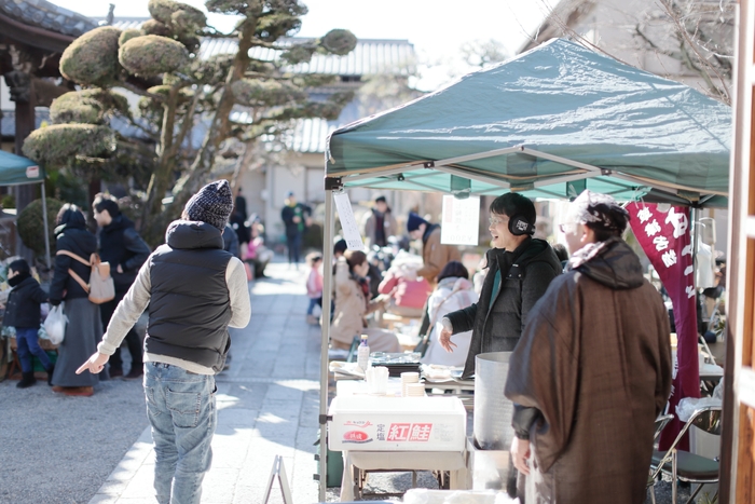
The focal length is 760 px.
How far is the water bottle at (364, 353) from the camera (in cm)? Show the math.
Opposite edges: (364, 334), (362, 371)
True span: about 24.9 cm
Apparent span = sqrt((364 - 362)^2 + (371 - 334)^2) = 37 px
Depth = focal length * true span / apparent span = 760 * 24.9 / 37 = 511.5 cm
